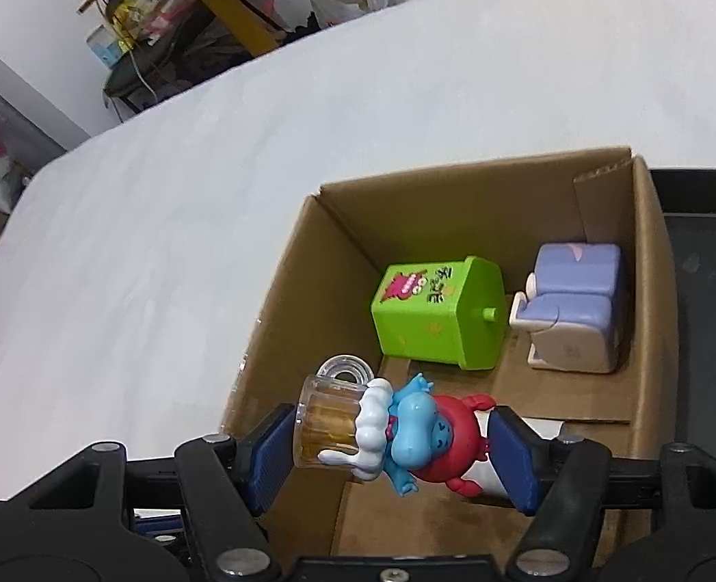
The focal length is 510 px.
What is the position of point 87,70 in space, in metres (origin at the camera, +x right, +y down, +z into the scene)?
(-0.950, -0.757, 1.469)

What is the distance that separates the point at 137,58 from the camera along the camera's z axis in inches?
54.40

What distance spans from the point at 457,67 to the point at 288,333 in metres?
0.30

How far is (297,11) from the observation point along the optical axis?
5.460 feet

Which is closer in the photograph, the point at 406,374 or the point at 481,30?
the point at 406,374

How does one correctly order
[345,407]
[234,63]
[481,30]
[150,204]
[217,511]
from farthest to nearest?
1. [234,63]
2. [150,204]
3. [481,30]
4. [345,407]
5. [217,511]

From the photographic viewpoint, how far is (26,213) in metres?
1.08

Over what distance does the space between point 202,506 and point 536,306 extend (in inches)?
6.66

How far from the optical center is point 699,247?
0.713ft

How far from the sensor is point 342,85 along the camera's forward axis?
0.50 m

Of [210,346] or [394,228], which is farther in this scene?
[210,346]

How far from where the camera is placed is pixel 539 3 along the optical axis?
39.6 cm

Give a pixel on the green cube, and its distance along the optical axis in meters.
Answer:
(438, 312), 0.220 meters

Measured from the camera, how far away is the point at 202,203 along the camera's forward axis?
532 millimetres

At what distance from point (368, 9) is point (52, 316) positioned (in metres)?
1.12

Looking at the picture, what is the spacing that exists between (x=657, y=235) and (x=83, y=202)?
0.90 meters

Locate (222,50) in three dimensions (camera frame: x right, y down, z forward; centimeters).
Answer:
(-45.7, -78.6, 151.0)

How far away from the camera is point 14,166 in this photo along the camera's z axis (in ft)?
6.70

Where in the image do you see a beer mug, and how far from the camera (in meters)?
[399,433], 0.124 meters
